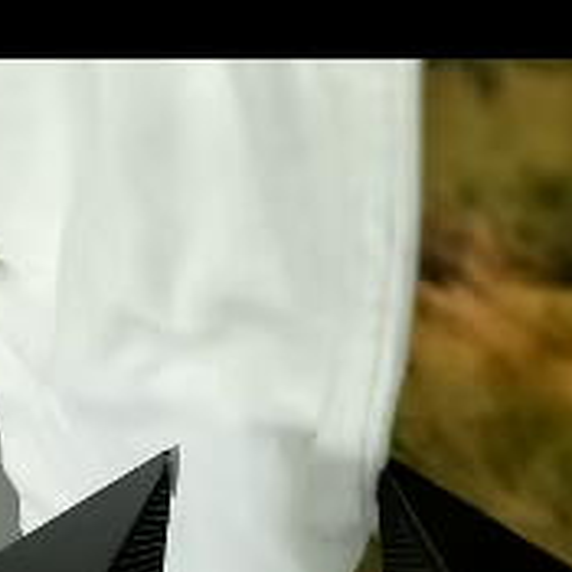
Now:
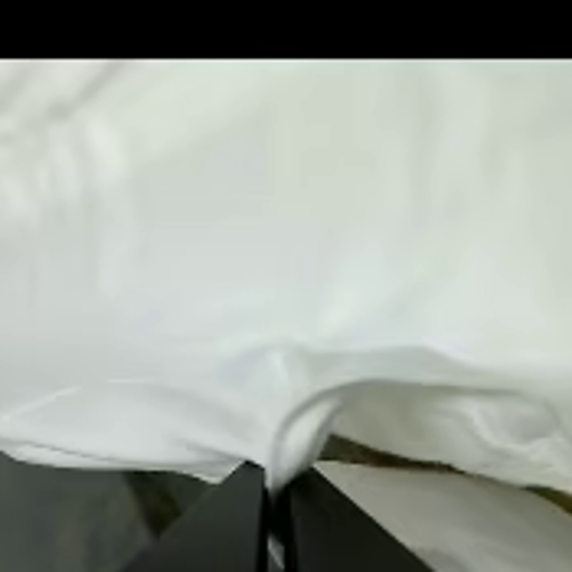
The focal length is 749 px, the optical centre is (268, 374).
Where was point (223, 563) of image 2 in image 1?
on the gripper
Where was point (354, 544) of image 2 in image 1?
on the gripper
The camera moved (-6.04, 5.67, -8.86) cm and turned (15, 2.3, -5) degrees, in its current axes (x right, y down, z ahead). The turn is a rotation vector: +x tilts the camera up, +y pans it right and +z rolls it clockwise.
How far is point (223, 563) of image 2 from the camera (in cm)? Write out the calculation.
In image 1: it moves with the camera, so can't triangulate
Depth by eye ≈ 13.5 cm
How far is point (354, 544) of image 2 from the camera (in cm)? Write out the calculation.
In image 1: it moves with the camera, so can't triangulate
Depth by eye ≈ 14.3 cm
